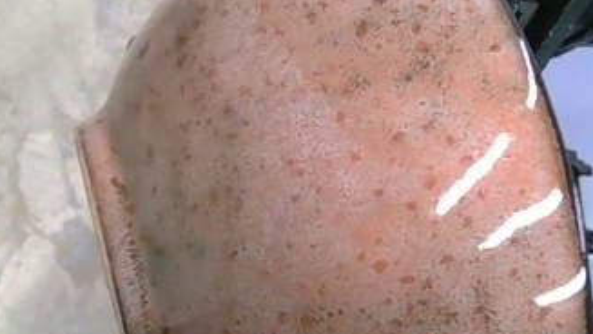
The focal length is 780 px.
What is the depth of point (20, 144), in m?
0.308
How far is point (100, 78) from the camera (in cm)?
35.5
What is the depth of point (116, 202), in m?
0.121
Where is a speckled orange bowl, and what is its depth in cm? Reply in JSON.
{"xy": [334, 207], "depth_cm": 10.7}
